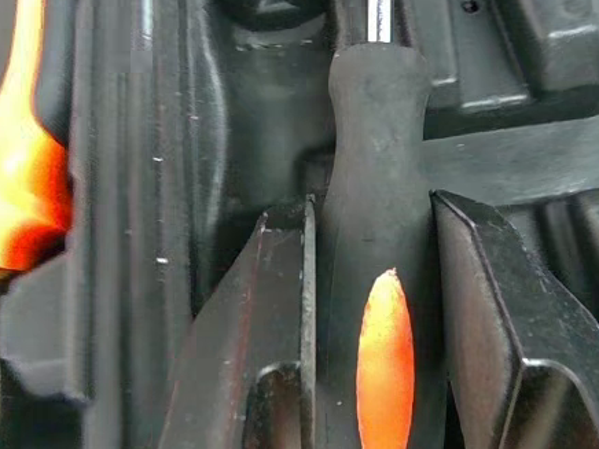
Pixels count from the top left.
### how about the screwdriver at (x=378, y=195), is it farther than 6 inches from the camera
Nope

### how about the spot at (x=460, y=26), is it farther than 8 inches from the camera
Nope

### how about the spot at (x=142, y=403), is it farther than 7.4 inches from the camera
Nope

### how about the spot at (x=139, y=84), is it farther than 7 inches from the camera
Nope

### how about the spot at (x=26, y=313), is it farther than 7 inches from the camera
Nope

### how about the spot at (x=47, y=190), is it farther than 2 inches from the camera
Yep

